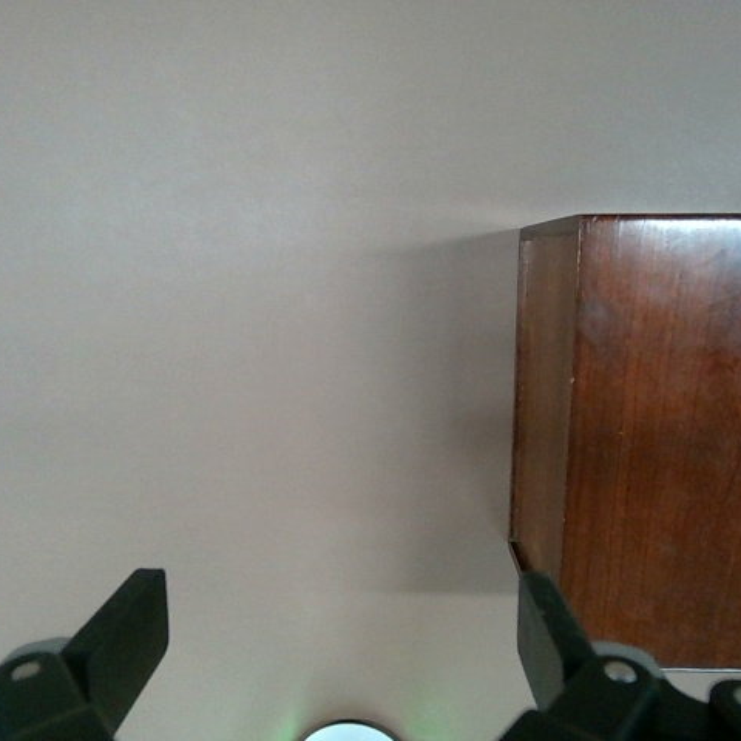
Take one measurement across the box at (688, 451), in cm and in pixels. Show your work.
Physical span ~ 33.8 cm
Opposite edges: (688, 215), (688, 666)
Span in the image = 666 - 215 = 451 px
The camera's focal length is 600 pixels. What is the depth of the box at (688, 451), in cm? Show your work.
Depth = focal length * physical span / span in the image = 600 * 33.8 / 451 = 45.0 cm
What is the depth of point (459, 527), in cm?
66.7
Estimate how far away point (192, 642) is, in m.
0.71
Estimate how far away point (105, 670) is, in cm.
11.7
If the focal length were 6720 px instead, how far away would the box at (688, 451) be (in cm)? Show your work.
Depth = focal length * physical span / span in the image = 6720 * 33.8 / 451 = 503.6 cm
